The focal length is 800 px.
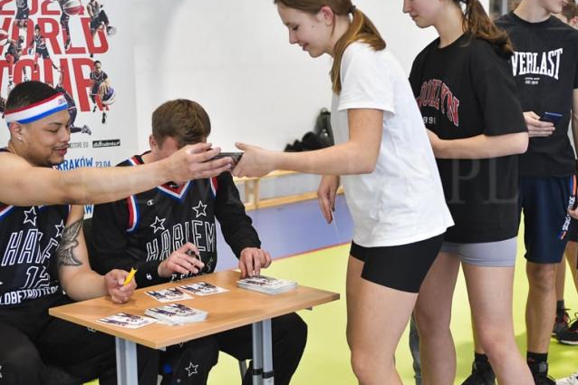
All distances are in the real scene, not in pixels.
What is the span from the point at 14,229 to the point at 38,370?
470 millimetres

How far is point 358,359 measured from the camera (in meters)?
2.36

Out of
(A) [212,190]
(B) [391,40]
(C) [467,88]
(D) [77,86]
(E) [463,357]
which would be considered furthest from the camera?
(B) [391,40]

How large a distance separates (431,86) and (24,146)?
4.51ft

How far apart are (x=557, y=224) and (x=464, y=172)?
874 millimetres

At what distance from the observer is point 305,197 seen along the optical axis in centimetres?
827

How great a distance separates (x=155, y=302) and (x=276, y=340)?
55cm

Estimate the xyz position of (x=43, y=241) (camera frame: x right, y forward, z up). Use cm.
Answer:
(-82, 269, -16)

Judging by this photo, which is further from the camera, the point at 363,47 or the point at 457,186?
the point at 457,186

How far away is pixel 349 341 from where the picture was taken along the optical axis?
8.77 ft

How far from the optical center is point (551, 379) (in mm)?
3495

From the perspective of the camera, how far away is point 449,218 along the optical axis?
2.39 metres

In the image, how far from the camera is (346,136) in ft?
7.52

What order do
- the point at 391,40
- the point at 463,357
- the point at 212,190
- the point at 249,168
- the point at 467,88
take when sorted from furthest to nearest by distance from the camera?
the point at 391,40 > the point at 463,357 > the point at 212,190 > the point at 467,88 > the point at 249,168

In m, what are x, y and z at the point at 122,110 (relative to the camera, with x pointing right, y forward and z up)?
(-1.11, 5.35, 0.54)

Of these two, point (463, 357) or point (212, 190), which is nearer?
point (212, 190)

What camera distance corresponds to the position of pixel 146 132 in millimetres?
7264

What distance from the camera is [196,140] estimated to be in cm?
283

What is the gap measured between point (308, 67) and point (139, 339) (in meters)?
6.73

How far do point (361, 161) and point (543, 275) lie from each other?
5.12ft

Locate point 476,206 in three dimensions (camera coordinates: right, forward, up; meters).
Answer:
(0.61, 2.61, -0.04)

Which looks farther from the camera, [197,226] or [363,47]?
[197,226]

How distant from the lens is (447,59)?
2.65 meters
